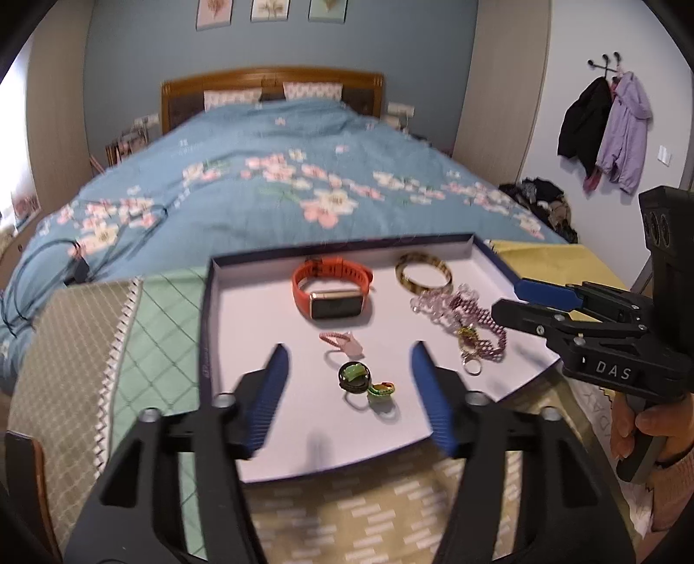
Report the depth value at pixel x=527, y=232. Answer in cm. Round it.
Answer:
61
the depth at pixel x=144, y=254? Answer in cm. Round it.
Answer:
35
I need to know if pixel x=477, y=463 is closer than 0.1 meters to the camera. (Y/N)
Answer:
Y
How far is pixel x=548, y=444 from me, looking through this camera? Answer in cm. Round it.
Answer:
5
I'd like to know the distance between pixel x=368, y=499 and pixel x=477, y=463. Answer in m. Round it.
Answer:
0.11
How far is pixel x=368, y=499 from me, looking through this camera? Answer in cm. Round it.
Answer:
11
